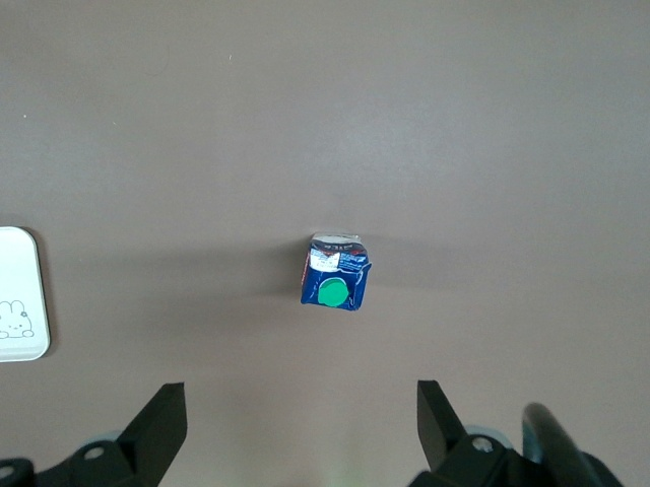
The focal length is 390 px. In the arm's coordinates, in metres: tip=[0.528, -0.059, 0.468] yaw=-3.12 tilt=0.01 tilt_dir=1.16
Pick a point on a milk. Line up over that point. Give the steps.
Milk: at (336, 273)
Where the gripper would land: (316, 268)
Offset right in the image ≈ 0.023 m
Offset up in the image ≈ -0.005 m
Image right, in the arm's axes = (cos(yaw), sin(yaw)) = (cos(-3.12), sin(-3.12)) = (-1.000, -0.022)
Image up, in the arm's axes = (-sin(yaw), cos(yaw)) = (0.022, -1.000)
Move = offset right · image right + offset up · image up = 0.023 · (-1.000, -0.022) + (-0.005) · (0.022, -1.000) = (-0.023, 0.004) m
Goal = tip + move = (0.528, -0.059) + (-0.023, 0.004) = (0.505, -0.055) m
Distance to move = √((-0.023)² + 0.004²) = 0.023 m
Lined up before the move (within 0.02 m)? 0.023 ≥ 0.02, so no
